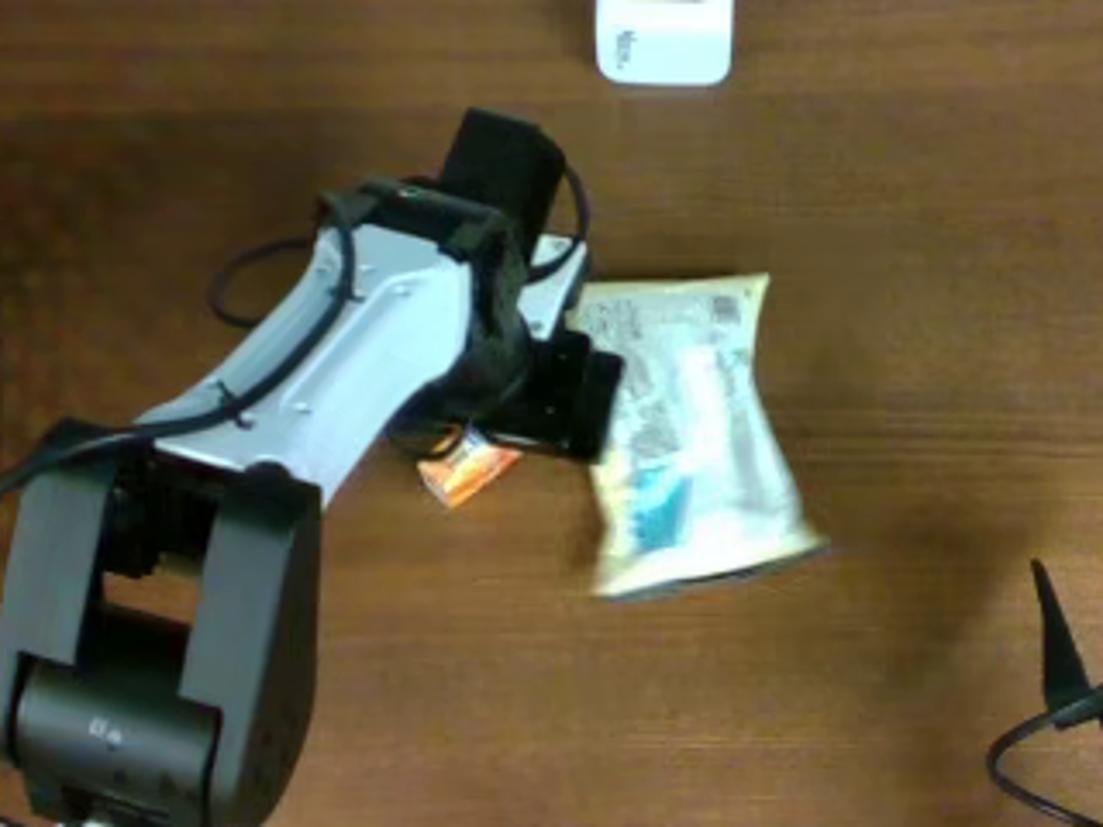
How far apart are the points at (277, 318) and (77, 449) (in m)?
0.109
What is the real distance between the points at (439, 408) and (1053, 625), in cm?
33.8
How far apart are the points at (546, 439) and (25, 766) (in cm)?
36.4
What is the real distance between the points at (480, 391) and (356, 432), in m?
0.202
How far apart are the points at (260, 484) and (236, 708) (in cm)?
7.1
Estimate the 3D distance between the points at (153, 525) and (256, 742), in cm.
8.4
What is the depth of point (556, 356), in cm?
85.0
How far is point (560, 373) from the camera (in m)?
0.846
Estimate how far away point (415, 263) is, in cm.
63.8
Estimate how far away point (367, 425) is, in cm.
60.7
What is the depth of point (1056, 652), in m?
0.726
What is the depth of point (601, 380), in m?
0.871
